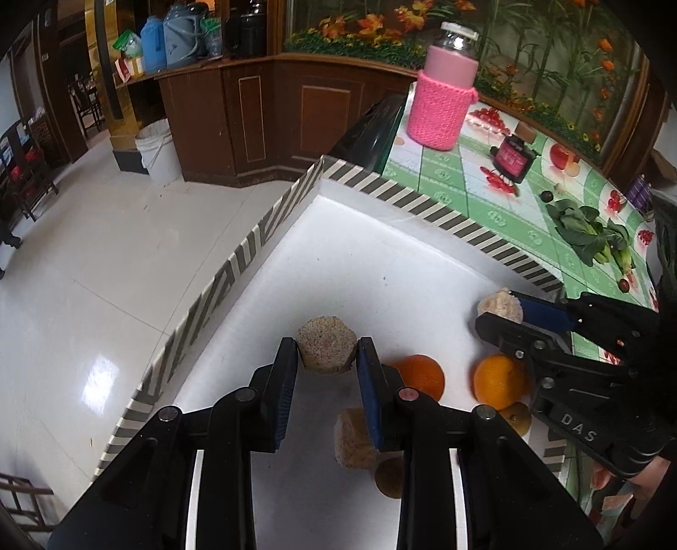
Please report the distance between the lens and the spot at pixel x=525, y=339. In cm, please. No need to be exact.
11 cm or so.
Does the white tray near x=381, y=262 fall at a range of less than 7 cm from the camera?
No.
Locate a tan grainy puck and estimate the distance from the camera (cm).
x=326, y=350, 11 cm
